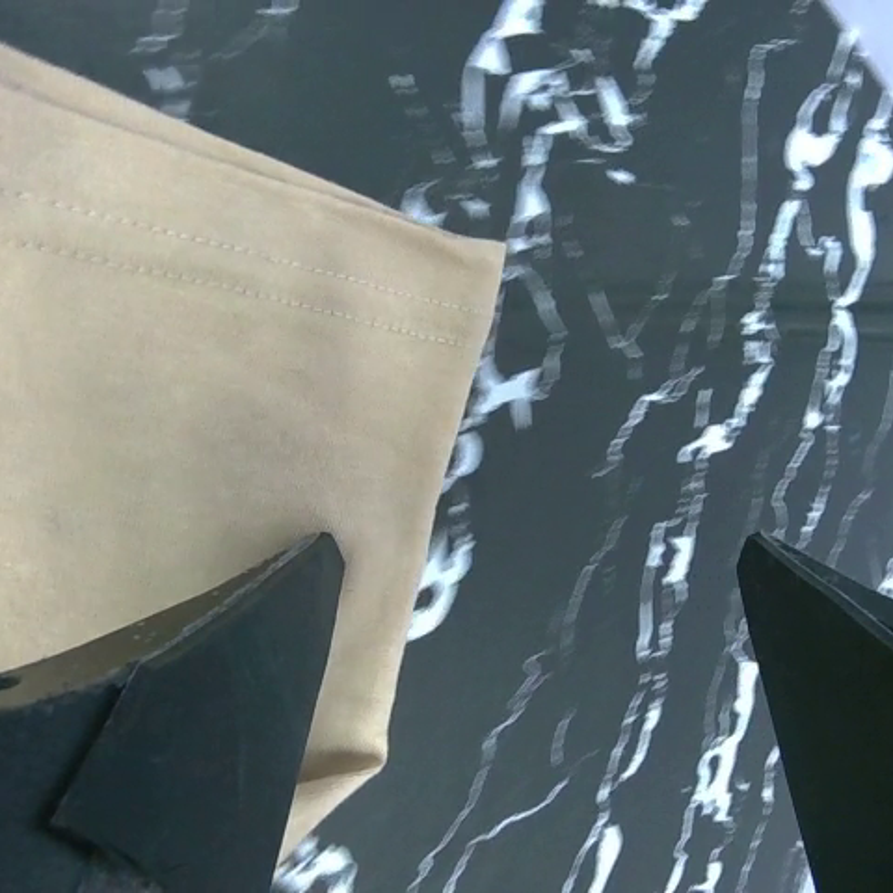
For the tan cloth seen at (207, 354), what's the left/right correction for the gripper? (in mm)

left 57 mm

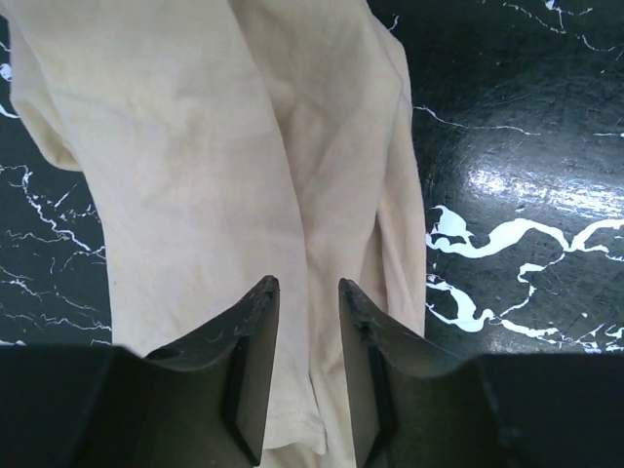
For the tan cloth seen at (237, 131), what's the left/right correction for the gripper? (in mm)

left 34 mm

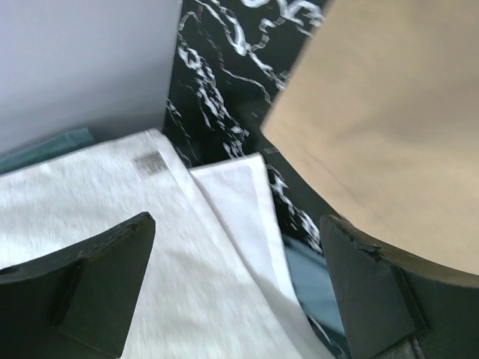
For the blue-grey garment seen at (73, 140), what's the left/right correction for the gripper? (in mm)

left 194 mm

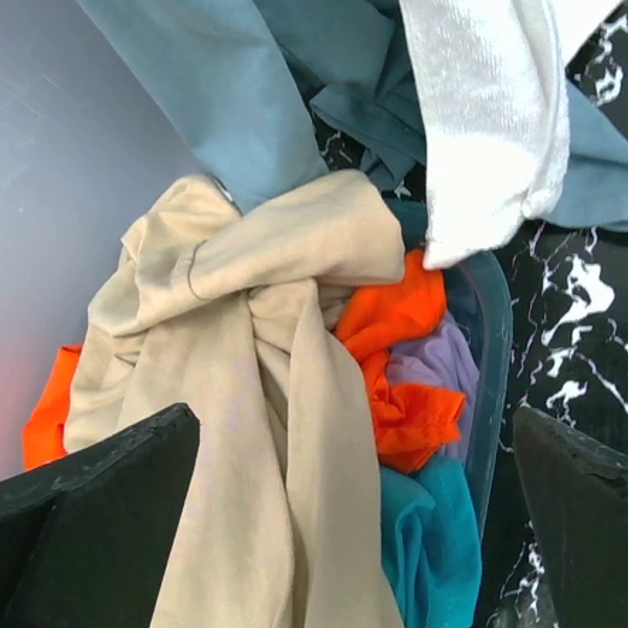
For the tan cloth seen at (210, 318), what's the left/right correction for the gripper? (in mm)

left 71 mm

